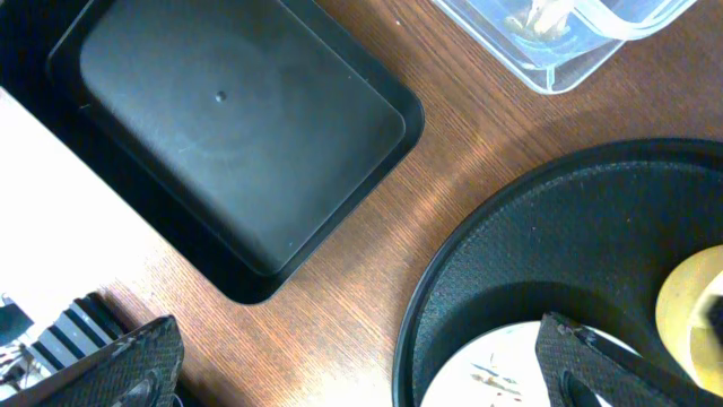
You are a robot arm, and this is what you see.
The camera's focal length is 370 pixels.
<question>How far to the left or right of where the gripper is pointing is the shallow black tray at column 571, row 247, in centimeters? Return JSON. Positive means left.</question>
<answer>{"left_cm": -15.6}</answer>
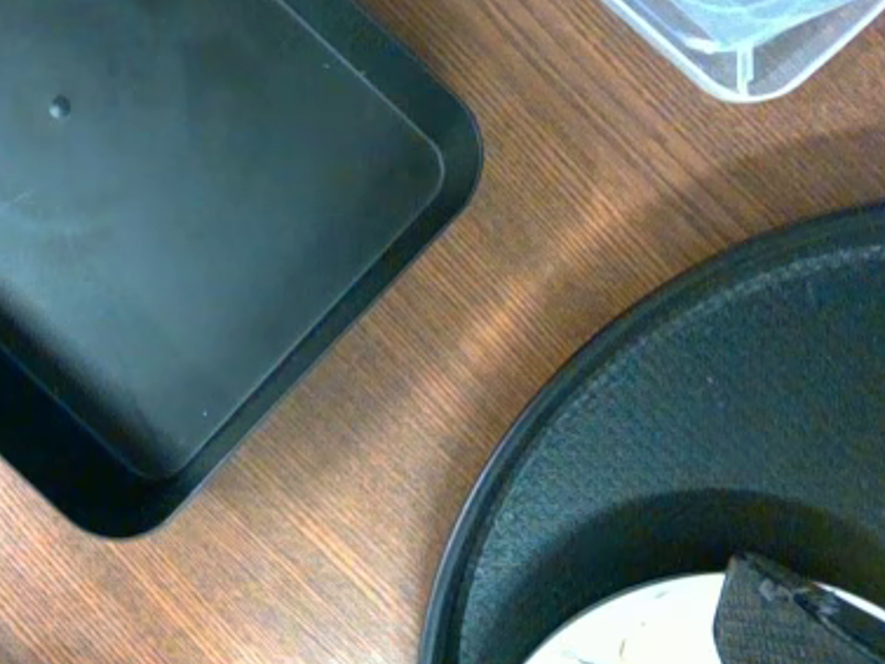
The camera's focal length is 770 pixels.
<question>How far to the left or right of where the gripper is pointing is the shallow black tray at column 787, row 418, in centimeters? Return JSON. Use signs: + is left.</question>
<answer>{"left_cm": -15.6}</answer>
